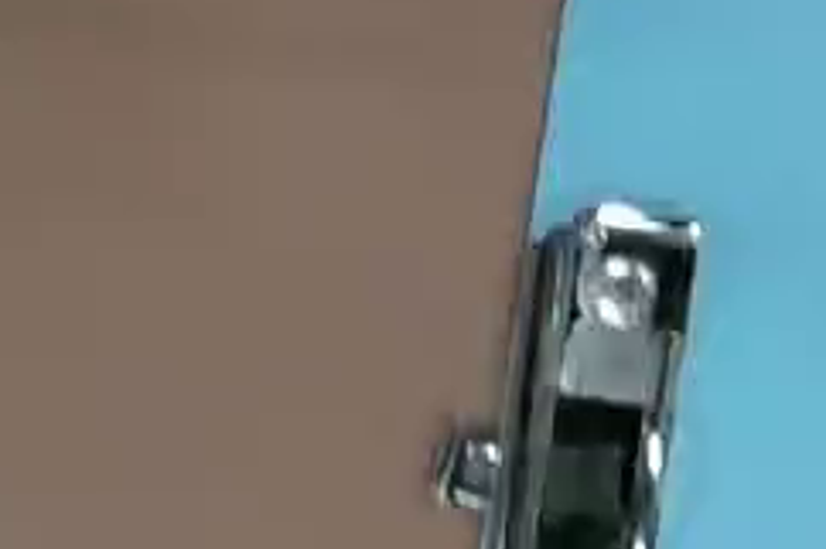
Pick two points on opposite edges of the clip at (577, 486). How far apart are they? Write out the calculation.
Physical size ≈ 3.8 cm
Edge pixels: (441, 465), (656, 499)
Size in the image = √((656 − 441)² + (499 − 465)²) = 218 px
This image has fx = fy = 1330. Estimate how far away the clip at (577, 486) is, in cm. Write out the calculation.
Distance from the camera = focal length × physical size ÷ size in the image = 1330 × 3.8 ÷ 218 = 23.2 cm
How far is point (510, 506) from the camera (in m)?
0.225
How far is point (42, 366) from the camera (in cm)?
23.1
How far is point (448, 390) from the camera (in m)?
0.229
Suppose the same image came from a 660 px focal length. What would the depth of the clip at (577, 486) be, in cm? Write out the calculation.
Distance from the camera = focal length × physical size ÷ size in the image = 660 × 3.8 ÷ 218 = 11.5 cm
